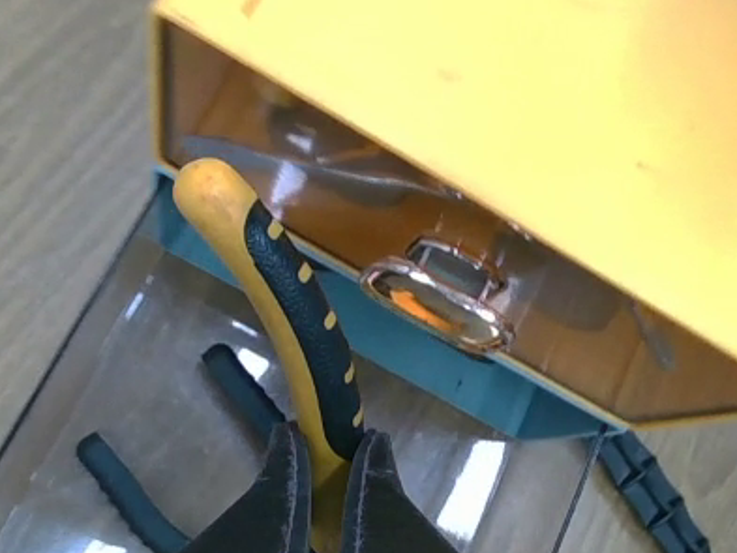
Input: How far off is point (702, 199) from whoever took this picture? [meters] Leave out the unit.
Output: 0.168
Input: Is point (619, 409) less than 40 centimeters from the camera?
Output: yes
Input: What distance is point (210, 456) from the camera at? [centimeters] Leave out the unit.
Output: 26.1
